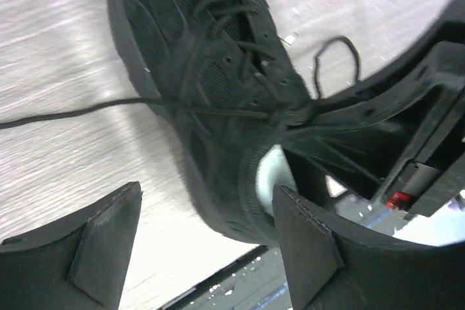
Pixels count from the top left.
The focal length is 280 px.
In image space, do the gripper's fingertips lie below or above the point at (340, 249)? The gripper's fingertips appear above the point at (340, 249) in the frame.
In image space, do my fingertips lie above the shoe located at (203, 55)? No.
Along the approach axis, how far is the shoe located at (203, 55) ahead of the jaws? Around 69 millimeters forward.
